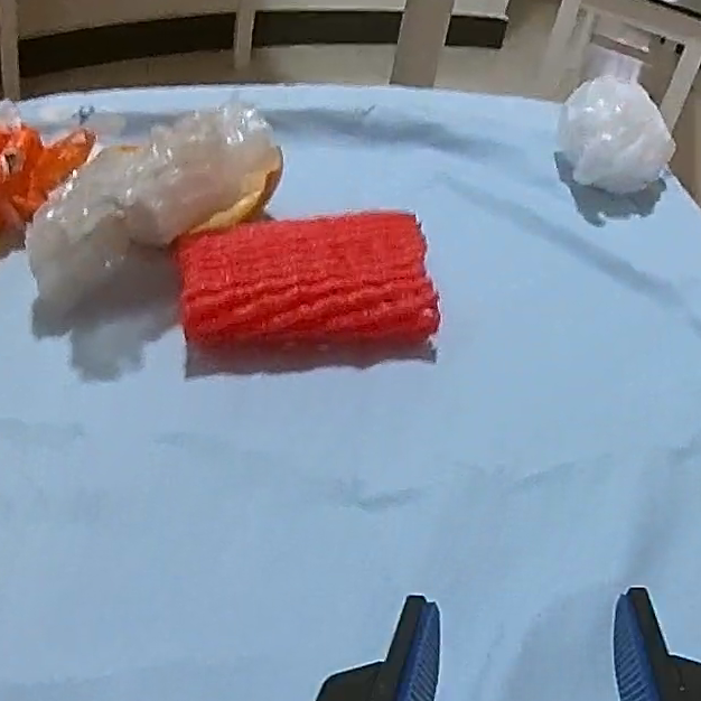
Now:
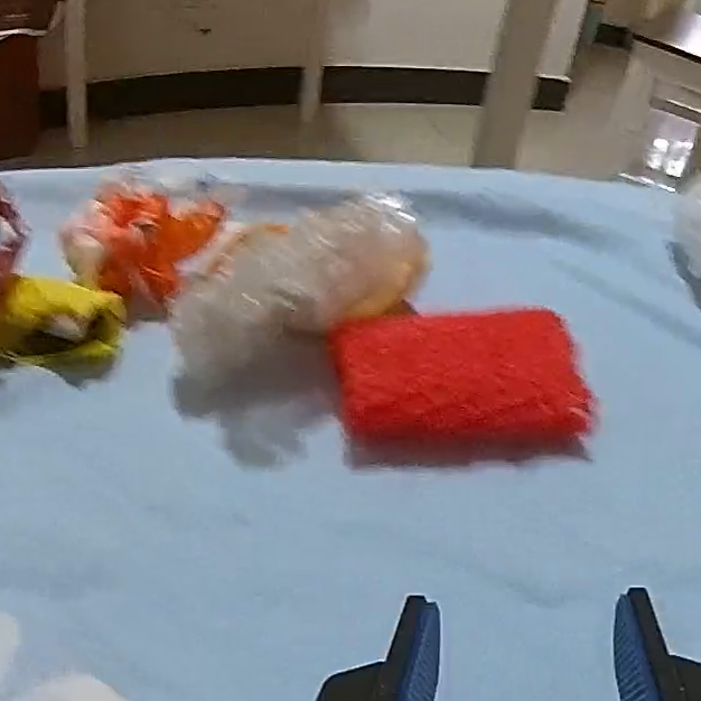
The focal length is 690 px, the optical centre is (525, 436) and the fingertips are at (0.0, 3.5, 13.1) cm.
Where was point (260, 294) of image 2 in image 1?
[96, 206]
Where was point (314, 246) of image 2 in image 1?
[156, 158]
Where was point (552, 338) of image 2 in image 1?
[404, 240]
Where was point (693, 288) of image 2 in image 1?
[577, 194]
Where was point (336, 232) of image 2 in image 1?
[181, 143]
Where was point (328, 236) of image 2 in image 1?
[173, 148]
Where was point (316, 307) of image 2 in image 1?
[155, 217]
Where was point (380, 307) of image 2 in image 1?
[232, 218]
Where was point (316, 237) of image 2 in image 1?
[161, 150]
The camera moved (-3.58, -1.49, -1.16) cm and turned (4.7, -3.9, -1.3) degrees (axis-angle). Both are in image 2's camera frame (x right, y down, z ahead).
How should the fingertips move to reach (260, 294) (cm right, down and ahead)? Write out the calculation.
Match in image 1: (96, 206)
Lens distortion: too large to triangulate
Depth: about 20.7 cm
Right of the camera: about -8.5 cm
Down from the camera: about -4.6 cm
From the fingertips = (right, down, depth) - fingertips = (-8.5, -4.6, 20.7) - (0.0, 3.5, 13.1) = (-8.5, -8.1, 7.6) cm
Between the fingers? no
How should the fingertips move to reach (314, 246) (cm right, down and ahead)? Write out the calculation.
Match in image 1: (156, 158)
Lens distortion: too large to triangulate
Depth: about 21.6 cm
Right of the camera: about -7.0 cm
Down from the camera: about -6.3 cm
From the fingertips = (right, down, depth) - fingertips = (-7.0, -6.3, 21.6) - (0.0, 3.5, 13.1) = (-7.0, -9.8, 8.5) cm
Between the fingers? no
